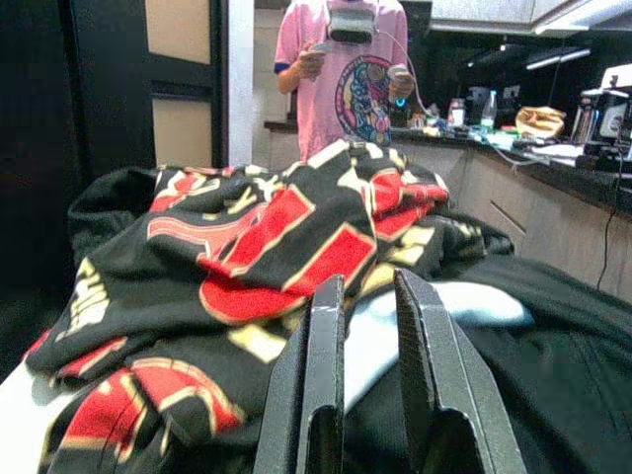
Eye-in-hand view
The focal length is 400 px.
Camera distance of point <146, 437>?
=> About 140 millimetres from the camera.
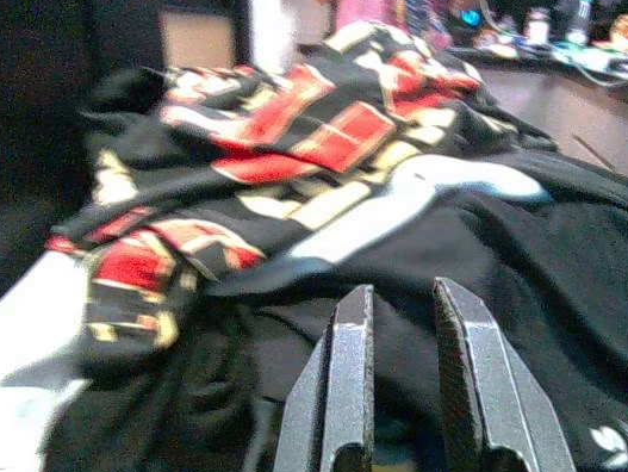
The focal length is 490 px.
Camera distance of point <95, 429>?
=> About 177 millimetres from the camera.
